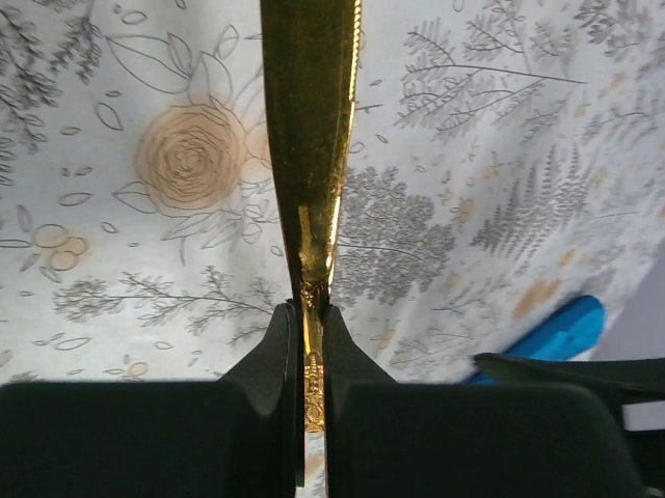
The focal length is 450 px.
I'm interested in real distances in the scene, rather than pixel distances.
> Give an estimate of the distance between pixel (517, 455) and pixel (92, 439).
Roughly 1.2 inches
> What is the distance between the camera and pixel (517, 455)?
Roughly 1.2 inches
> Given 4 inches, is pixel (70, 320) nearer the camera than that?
Nope
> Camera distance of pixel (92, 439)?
Roughly 1.2 inches
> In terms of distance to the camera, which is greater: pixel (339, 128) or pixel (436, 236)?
Pixel (436, 236)
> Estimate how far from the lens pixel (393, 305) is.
Roughly 11.1 inches
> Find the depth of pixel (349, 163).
Roughly 7.8 inches
